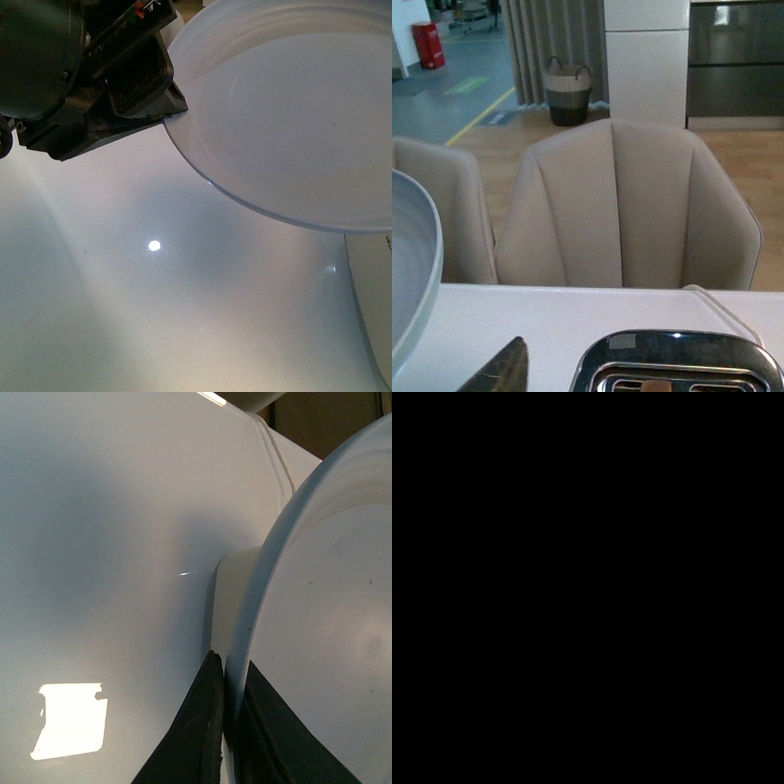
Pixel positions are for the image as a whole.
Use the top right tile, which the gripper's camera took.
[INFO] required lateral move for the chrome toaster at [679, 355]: right
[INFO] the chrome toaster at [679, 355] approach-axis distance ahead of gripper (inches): 6.2
